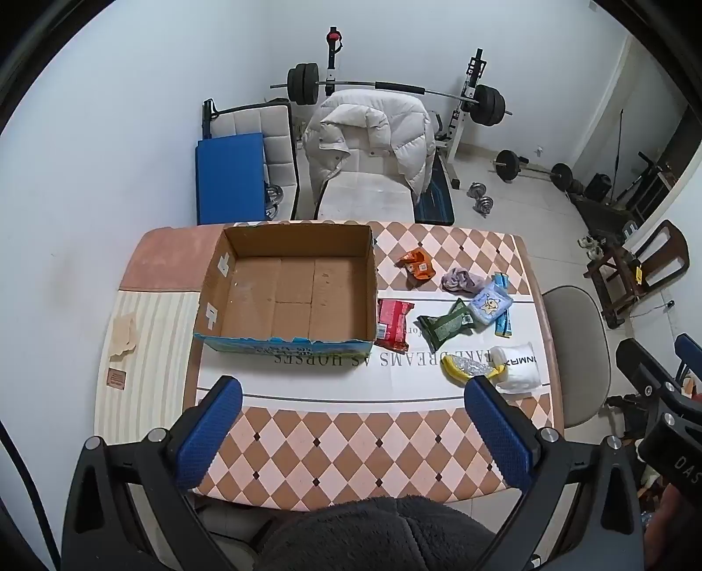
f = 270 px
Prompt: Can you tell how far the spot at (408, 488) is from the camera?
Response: around 43.0 centimetres

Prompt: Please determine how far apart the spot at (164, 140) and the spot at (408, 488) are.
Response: around 127.5 centimetres

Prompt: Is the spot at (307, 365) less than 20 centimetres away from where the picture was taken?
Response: no

